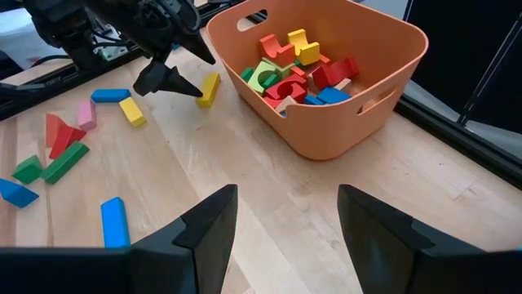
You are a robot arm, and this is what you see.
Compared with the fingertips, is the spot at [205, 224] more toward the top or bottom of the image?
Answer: The spot at [205, 224] is nearer the bottom of the image than the fingertips.
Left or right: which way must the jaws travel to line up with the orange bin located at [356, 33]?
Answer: That's right.
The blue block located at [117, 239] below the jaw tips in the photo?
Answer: Yes.
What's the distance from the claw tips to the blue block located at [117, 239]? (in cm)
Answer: Roughly 29.1 cm.
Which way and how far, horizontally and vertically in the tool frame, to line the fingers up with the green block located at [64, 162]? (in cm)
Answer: Shift 32.3 cm to the left and 11.0 cm down.
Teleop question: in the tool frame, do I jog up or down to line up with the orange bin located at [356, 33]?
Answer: In the gripper's frame, the vertical direction toward the orange bin located at [356, 33] is up.
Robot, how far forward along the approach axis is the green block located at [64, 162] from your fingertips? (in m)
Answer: Approx. 0.279 m.
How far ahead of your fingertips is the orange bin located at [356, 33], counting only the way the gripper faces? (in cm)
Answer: About 31.8 cm, forward only.
